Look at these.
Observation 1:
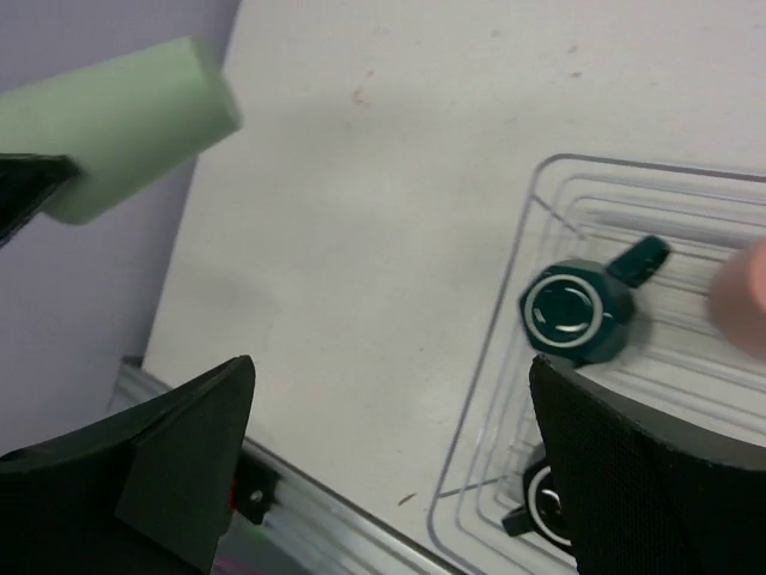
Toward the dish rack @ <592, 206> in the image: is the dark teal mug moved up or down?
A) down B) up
B) up
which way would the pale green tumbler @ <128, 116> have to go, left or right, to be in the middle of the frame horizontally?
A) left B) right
B) right
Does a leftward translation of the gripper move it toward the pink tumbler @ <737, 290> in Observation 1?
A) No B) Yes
A) No
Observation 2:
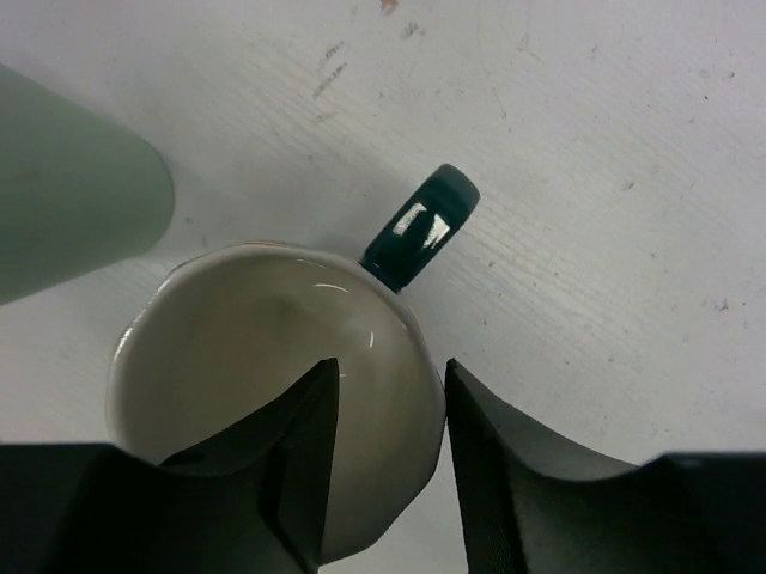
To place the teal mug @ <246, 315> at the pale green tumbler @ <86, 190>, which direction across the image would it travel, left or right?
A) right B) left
B) left
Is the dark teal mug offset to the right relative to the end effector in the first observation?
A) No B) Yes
B) Yes
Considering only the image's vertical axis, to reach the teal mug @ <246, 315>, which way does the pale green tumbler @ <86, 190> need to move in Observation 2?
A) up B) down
B) down
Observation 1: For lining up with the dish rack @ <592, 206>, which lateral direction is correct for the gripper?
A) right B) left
A) right
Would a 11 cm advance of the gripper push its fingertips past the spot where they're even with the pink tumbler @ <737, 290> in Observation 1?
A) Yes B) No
A) Yes
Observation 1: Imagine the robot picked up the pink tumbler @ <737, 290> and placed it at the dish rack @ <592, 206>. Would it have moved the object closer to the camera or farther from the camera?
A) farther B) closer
A) farther
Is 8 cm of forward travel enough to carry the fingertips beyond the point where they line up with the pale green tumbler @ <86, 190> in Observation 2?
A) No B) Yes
B) Yes
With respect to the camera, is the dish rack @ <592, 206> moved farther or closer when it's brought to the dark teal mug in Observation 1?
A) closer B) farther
A) closer
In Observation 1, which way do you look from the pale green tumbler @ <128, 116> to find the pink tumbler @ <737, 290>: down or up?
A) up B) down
B) down
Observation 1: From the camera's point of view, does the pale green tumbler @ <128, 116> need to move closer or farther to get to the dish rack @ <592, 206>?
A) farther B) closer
A) farther
